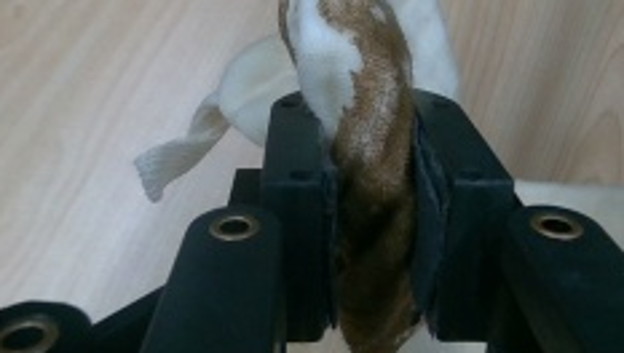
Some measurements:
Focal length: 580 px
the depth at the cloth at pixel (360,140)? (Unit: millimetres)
90

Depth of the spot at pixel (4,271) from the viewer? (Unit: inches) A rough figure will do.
10

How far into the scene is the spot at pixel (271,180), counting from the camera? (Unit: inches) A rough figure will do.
3

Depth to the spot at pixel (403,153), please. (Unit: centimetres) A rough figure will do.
9

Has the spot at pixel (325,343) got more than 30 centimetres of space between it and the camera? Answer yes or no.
No.

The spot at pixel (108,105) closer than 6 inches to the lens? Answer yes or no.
No.

